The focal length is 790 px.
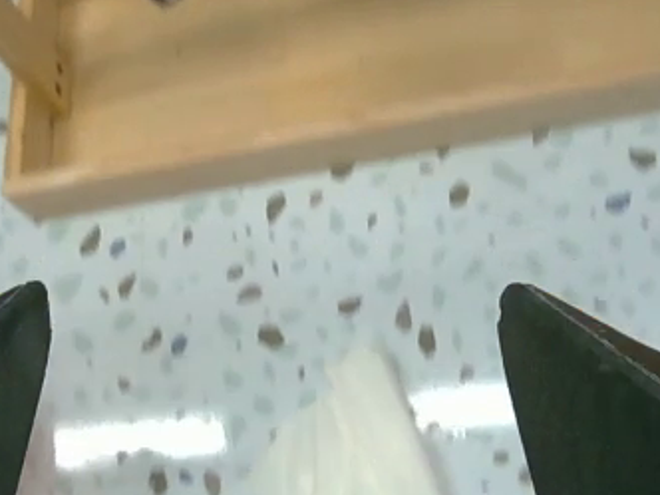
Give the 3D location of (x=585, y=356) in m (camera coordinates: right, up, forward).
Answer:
(0.035, -0.015, 0.110)

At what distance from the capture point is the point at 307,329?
1.895ft

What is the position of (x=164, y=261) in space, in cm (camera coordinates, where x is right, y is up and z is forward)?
(-13.2, -1.1, 61.6)

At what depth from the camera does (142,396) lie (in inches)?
22.93

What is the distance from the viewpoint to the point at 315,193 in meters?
0.613

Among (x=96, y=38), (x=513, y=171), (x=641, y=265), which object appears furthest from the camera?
(x=96, y=38)

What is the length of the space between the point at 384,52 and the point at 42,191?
0.974 ft

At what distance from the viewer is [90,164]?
59.6cm

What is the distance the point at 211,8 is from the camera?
0.685 m

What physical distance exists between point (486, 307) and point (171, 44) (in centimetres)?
35.4

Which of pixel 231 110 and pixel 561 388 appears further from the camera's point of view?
pixel 231 110

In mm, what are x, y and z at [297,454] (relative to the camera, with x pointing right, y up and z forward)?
(-23, -142, 547)

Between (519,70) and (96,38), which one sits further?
(96,38)

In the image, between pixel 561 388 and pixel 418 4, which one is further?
pixel 418 4

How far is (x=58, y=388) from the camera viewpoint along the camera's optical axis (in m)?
0.596

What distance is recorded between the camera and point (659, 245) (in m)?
0.553

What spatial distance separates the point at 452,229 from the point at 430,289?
48 millimetres

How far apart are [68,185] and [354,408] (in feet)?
0.909

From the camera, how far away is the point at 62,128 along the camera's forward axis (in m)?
0.671

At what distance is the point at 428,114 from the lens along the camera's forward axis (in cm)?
56.1

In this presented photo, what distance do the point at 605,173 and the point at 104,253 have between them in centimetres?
39.1

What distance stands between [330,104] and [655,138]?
0.800ft

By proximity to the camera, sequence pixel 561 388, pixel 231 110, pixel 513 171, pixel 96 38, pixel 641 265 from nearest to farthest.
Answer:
pixel 561 388 < pixel 641 265 < pixel 513 171 < pixel 231 110 < pixel 96 38
